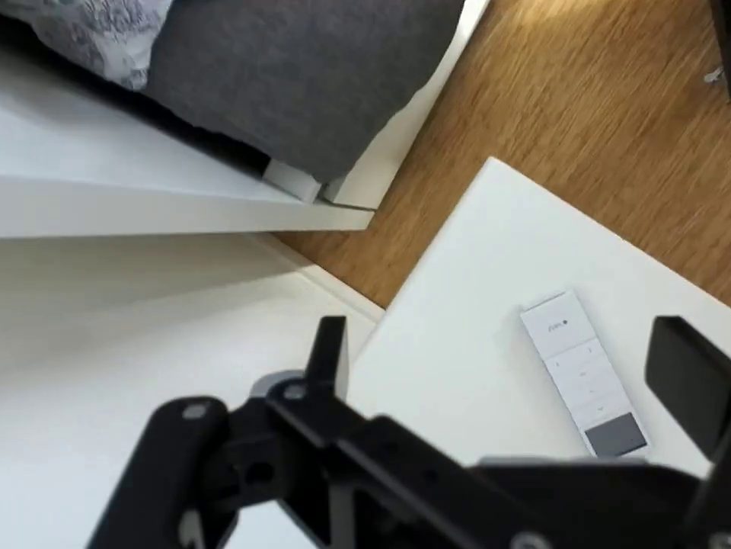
Q1. Camera-to-remote near x=582, y=366 range?
A1. 15.3 inches

Q2. the depth at the surface at x=116, y=189?
A2. 15.4 inches

Q3. Compute the depth of the surface at x=496, y=431 in camera coordinates.
A3. 16.7 inches

Q4. I want to know how far the surface at x=489, y=171 is from the camera.
A4. 16.2 inches

Q5. Taking depth into account, what's the distance between the surface at x=116, y=189 and the remote near x=582, y=366?
A5. 13.6 inches

Q6. Could you check which is nearer to the camera, the surface at x=305, y=265 or the surface at x=352, y=27?
A6. the surface at x=352, y=27

Q7. For this image, determine the depth of the surface at x=324, y=187.
A7. 31.1 inches

